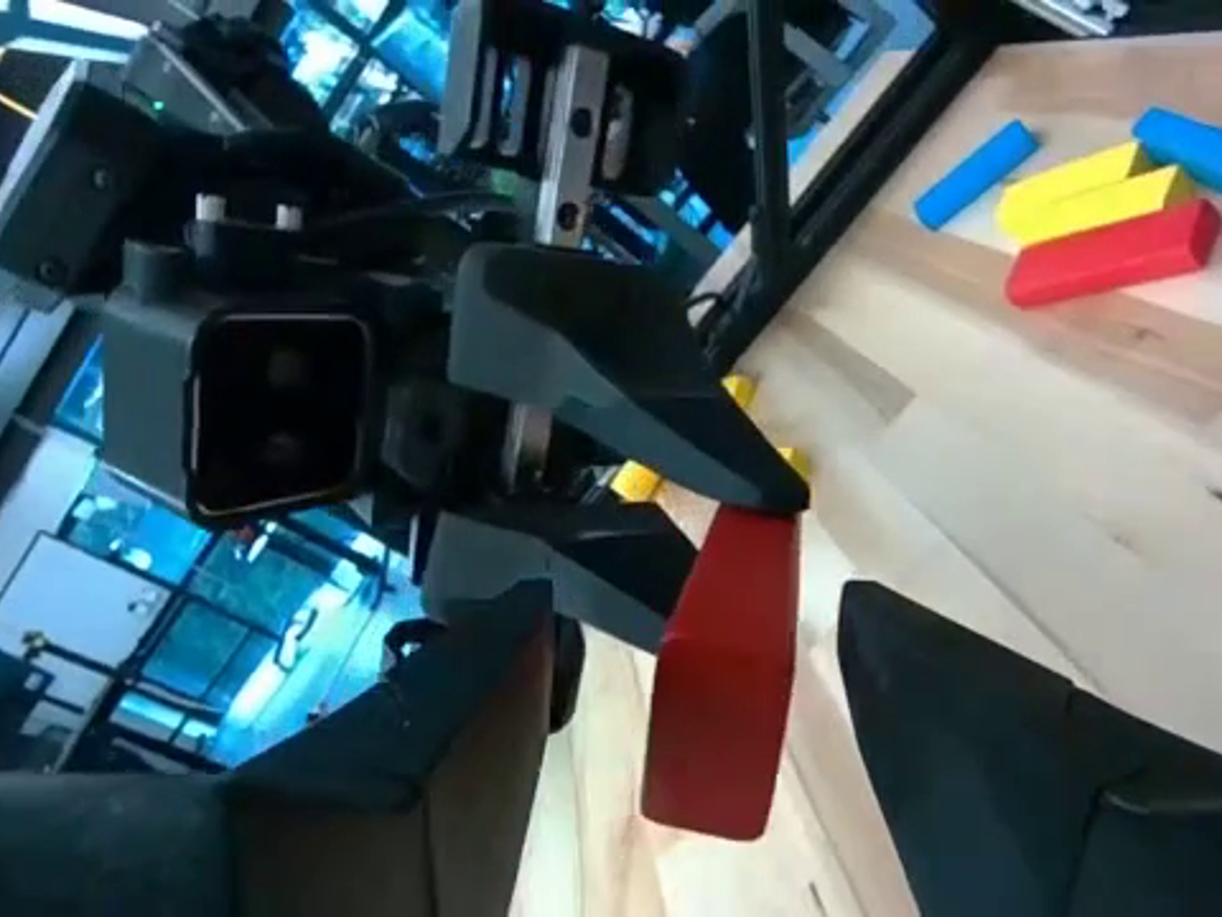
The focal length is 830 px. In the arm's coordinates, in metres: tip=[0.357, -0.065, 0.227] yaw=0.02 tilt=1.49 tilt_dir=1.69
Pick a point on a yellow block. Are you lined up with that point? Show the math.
Yellow block: pixel (1159, 189)
Spot straight below the gripper: (697, 610)
Offset right in the image ≈ 0.150 m
Offset up in the image ≈ 0.292 m
Image right, in the arm's axes = (cos(yaw), sin(yaw)) = (cos(0.02), sin(0.02)) = (1.000, 0.020)
Image up, in the arm's axes = (-sin(yaw), cos(yaw)) = (-0.020, 1.000)
Move = offset right × image right + offset up × image up = 0.150 × (1.000, 0.020) + 0.292 × (-0.020, 1.000) = (0.144, 0.295) m
Goal = tip + move = (0.357, -0.065) + (0.144, 0.295) = (0.501, 0.230) m
Length of the move = √(0.144² + 0.295²) = 0.328 m
Lined up (within 0.02 m)? 0.328 ≥ 0.02, so no
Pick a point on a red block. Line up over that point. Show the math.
Red block: pixel (1154, 245)
Spot straight below the gripper: (697, 610)
Offset right in the image ≈ 0.128 m
Offset up in the image ≈ 0.266 m
Image right, in the arm's axes = (cos(yaw), sin(yaw)) = (cos(0.02), sin(0.02)) = (1.000, 0.020)
Image up, in the arm's axes = (-sin(yaw), cos(yaw)) = (-0.020, 1.000)
Move = offset right × image right + offset up × image up = 0.128 × (1.000, 0.020) + 0.266 × (-0.020, 1.000) = (0.123, 0.269) m
Goal = tip + move = (0.357, -0.065) + (0.123, 0.269) = (0.480, 0.204) m
Length of the move = √(0.123² + 0.269²) = 0.296 m
Lined up before the move (within 0.02 m)? 0.296 ≥ 0.02, so no
